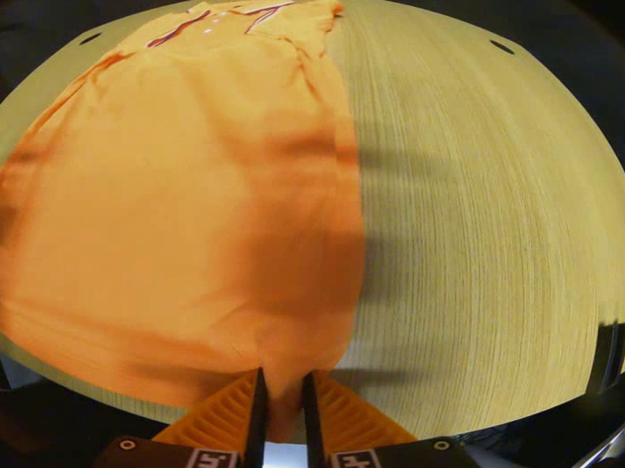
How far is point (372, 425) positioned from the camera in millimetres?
82

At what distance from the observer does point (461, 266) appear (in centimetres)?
14.1

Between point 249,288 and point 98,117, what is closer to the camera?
point 249,288

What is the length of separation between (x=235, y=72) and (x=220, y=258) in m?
0.168

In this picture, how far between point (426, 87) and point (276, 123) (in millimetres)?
146

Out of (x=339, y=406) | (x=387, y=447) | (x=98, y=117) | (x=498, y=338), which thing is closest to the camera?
(x=387, y=447)

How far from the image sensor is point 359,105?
185 mm

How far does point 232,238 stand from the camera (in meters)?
0.138

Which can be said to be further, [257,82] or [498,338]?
[257,82]

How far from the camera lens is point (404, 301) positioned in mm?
133

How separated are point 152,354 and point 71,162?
0.162 meters

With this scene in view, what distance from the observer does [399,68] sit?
8.61 inches

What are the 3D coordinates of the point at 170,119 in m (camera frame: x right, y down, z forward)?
(-0.092, -0.091, 0.162)

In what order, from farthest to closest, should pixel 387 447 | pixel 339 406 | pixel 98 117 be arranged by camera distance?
pixel 98 117 → pixel 339 406 → pixel 387 447

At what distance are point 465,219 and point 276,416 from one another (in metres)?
0.158

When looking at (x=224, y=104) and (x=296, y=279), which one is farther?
(x=224, y=104)

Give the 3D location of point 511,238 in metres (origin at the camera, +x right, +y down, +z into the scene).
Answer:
(0.128, 0.000, 0.151)

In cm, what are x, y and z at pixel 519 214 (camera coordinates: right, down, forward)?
(14.3, -1.9, 15.9)

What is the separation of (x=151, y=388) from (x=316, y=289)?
0.344ft

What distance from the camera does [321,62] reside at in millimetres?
204

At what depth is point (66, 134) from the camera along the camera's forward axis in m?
0.156

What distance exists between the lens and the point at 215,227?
0.455ft

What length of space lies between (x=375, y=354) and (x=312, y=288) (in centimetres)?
4.7
